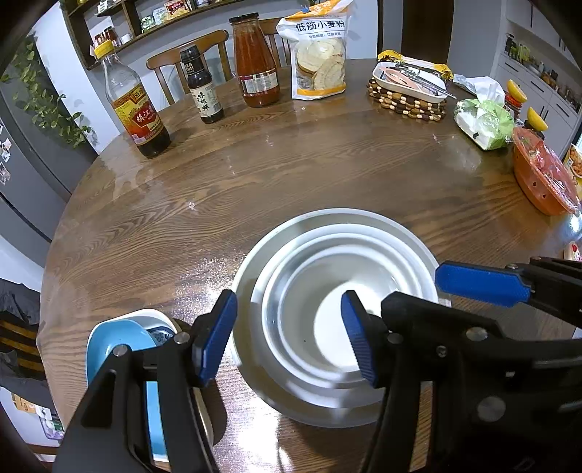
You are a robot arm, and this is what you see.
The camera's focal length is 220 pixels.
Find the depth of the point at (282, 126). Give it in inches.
approximately 12.5 inches
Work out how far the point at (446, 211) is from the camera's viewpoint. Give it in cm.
approximately 20.9 centimeters
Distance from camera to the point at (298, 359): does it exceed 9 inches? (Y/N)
N
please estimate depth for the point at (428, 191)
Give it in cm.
approximately 22.5 centimeters
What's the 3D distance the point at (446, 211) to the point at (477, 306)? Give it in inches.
approximately 4.4 inches
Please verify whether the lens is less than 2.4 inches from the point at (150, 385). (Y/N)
N
